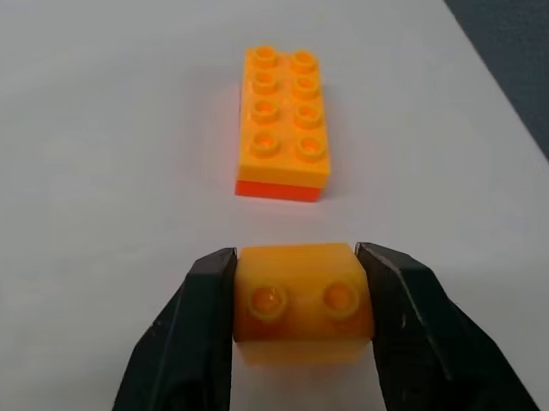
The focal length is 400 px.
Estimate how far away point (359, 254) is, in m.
0.093
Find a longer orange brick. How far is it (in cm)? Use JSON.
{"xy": [282, 121], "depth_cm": 14.5}
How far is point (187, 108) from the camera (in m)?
0.167
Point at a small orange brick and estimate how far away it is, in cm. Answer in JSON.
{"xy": [301, 304], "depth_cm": 8.2}
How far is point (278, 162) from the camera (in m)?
0.136
